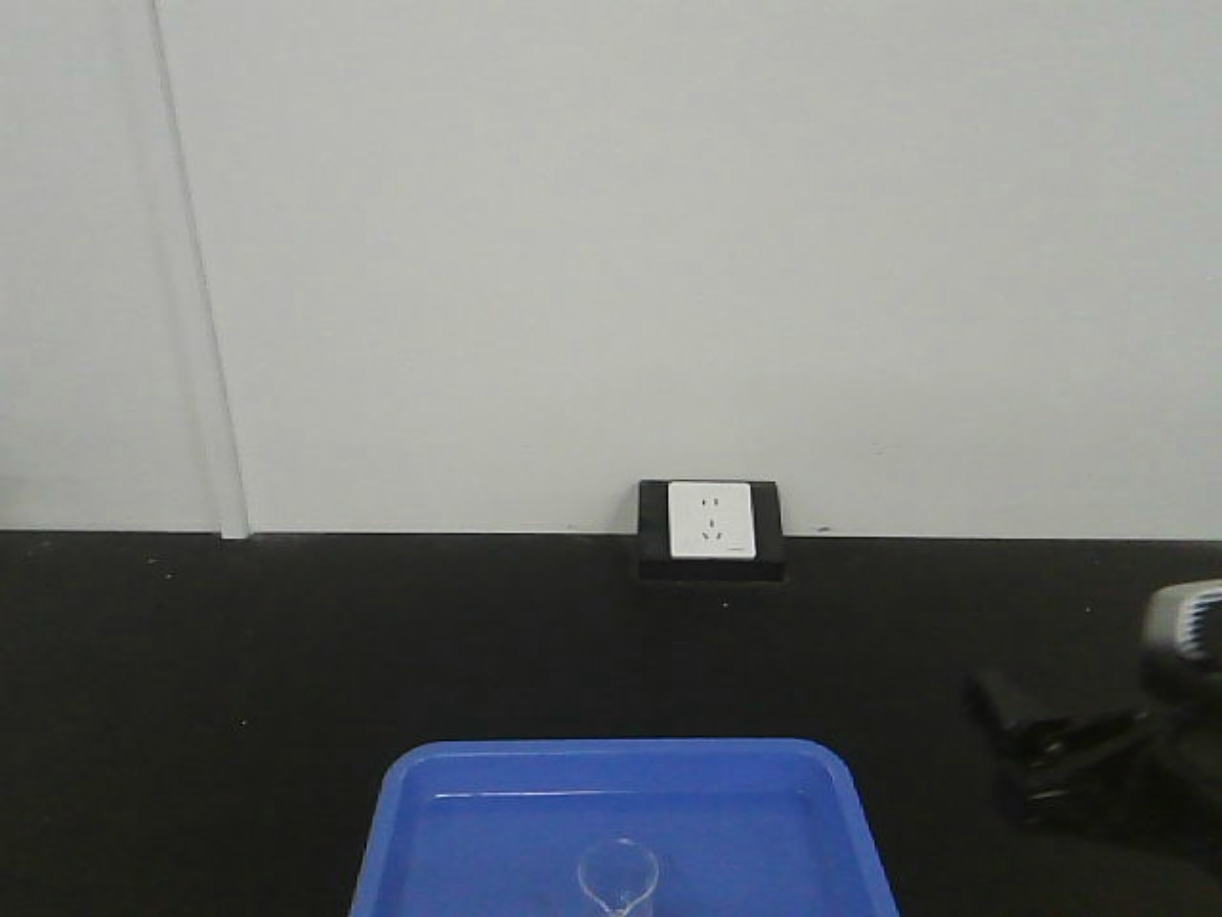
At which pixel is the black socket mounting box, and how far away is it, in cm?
(655, 562), 94.1 cm
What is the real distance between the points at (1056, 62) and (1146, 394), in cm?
34.5
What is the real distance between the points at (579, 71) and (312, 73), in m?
0.239
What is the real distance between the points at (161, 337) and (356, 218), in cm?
24.3
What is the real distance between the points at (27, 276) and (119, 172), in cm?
14.6
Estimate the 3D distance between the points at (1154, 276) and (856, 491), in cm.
34.9
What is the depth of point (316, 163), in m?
0.873
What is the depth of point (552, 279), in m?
0.913
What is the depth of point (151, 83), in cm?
82.8
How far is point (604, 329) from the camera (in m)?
0.936
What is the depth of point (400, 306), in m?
0.921
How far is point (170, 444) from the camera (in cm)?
100.1
